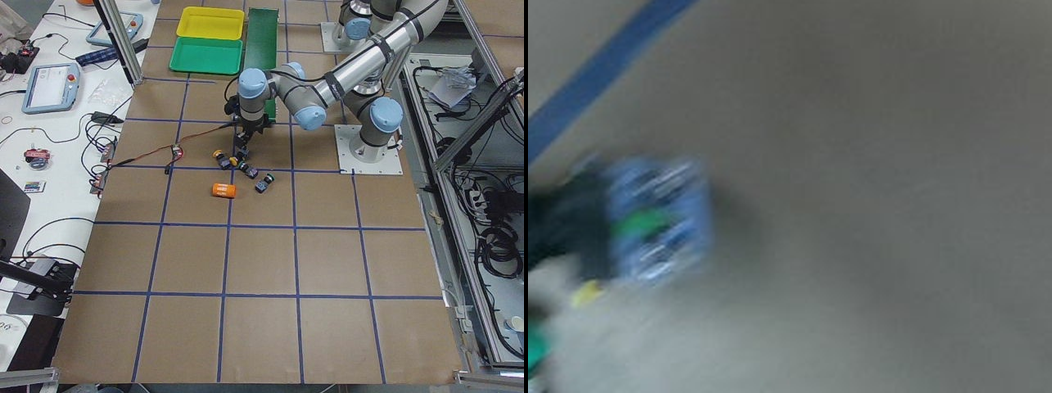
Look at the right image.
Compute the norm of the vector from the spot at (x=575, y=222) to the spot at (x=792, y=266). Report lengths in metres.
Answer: Around 0.07 m, point to point.
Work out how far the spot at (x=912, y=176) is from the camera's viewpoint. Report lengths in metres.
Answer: 0.28 m.
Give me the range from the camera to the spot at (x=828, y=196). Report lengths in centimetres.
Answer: Somewhere near 27 cm.
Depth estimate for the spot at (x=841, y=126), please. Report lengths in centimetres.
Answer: Somewhere near 27 cm.
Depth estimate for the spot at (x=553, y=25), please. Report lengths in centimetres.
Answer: About 26 cm.
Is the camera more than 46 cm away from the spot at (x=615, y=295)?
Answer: No
